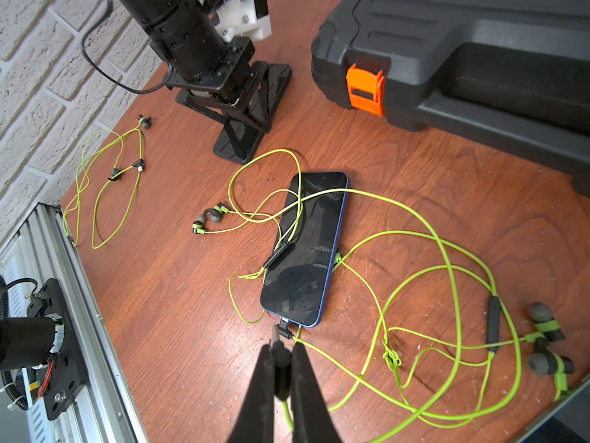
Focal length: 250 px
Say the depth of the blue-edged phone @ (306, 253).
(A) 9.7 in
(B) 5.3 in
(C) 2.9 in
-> (A)
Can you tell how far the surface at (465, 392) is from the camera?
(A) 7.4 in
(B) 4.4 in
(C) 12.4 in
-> (A)
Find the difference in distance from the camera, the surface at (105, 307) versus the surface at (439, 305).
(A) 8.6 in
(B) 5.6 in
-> (B)
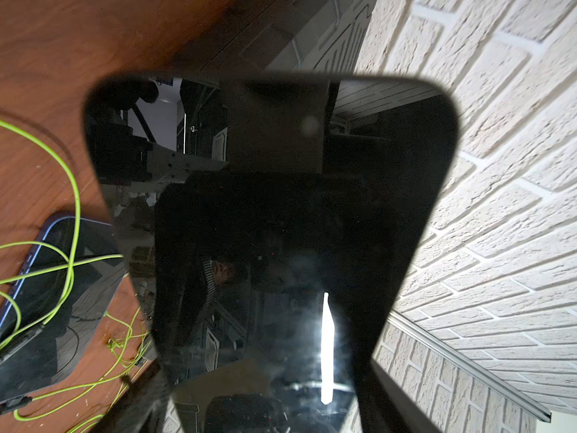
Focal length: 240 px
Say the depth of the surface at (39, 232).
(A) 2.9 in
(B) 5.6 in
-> (B)
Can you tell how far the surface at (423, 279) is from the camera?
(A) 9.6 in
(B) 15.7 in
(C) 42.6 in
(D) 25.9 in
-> (D)
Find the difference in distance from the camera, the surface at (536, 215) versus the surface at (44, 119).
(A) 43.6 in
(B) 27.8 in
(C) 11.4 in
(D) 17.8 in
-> (C)
